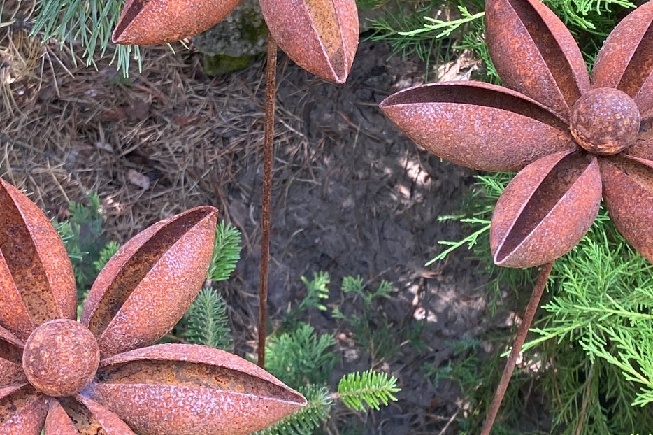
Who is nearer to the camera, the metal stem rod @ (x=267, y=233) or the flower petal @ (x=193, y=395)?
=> The flower petal is in front.
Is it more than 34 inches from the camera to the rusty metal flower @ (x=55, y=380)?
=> No.
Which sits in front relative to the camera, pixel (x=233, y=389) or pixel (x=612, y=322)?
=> Pixel (x=233, y=389), I think.
